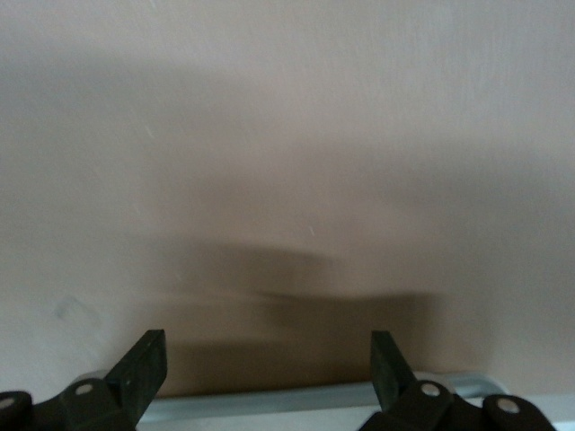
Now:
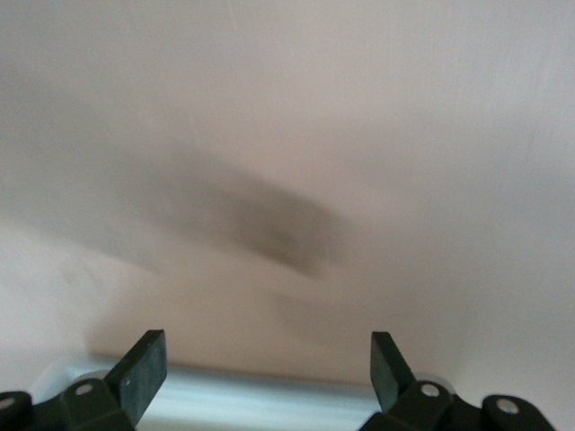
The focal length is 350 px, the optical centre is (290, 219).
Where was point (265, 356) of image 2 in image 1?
[280, 366]
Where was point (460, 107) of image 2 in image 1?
[399, 53]
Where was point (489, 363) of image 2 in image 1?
[518, 323]
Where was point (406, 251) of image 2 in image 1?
[392, 216]
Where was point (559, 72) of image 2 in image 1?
out of view
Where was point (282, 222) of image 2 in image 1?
[259, 213]
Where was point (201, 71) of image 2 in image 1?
[145, 79]
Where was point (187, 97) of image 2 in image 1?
[138, 107]
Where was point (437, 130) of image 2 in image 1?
[384, 82]
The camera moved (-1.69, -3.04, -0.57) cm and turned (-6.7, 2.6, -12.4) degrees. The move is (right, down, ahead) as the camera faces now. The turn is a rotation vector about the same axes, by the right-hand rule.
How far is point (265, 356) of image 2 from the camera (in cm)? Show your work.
In image 1: (280, 366)
Lens distortion: small
With the camera's turn undone = (280, 366) rotated by (6.7, -2.6, 12.4) degrees = (239, 314)
Parallax in y = 314 - 356 = -42 px
Pixels from centre = 314 - 219 = 95 px
Depth = (focal length * move down - pixels from centre * move ahead) / parallax = (350 * (-3.04) - 95 * (-0.57)) / (-42) = (-1064 - (-54.15)) / (-42) = -1009.85 / (-42) = 24.0 cm
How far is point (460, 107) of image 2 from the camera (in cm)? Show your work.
In image 1: (399, 53)
Lens distortion: small
With the camera's turn undone = (399, 53) rotated by (6.7, -2.6, 12.4) degrees = (427, 31)
Parallax in y = 31 - 107 = -76 px
Pixels from centre = 31 - 219 = -188 px
Depth = (focal length * move down - pixels from centre * move ahead) / parallax = (350 * (-3.04) - (-188) * (-0.57)) / (-76) = (-1064 - 107.16) / (-76) = -1171.16 / (-76) = 15.4 cm
